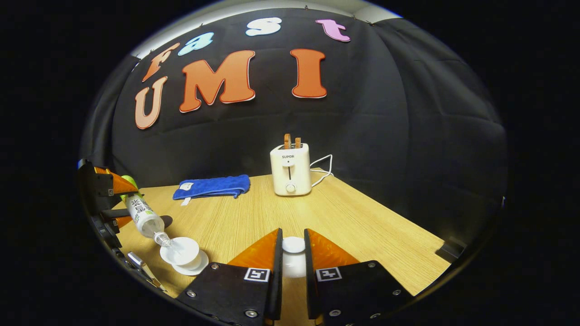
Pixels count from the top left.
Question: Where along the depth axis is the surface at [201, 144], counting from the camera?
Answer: Measured from the camera, the surface at [201, 144] is 56.9 cm away.

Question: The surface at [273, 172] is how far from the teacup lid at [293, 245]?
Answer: The actual distance between the teacup lid at [293, 245] and the surface at [273, 172] is close to 35.6 cm.

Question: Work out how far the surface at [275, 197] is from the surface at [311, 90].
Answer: The distance separating the surface at [275, 197] and the surface at [311, 90] is roughly 53.2 cm.

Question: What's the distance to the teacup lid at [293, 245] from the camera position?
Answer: The teacup lid at [293, 245] lies at roughly 11.7 cm from the camera.

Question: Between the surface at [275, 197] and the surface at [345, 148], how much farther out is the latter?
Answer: Depth-wise, the surface at [345, 148] exceeds the surface at [275, 197] by 24.5 cm.

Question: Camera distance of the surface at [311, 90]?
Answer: The z-distance from the camera to the surface at [311, 90] is 57.0 cm.

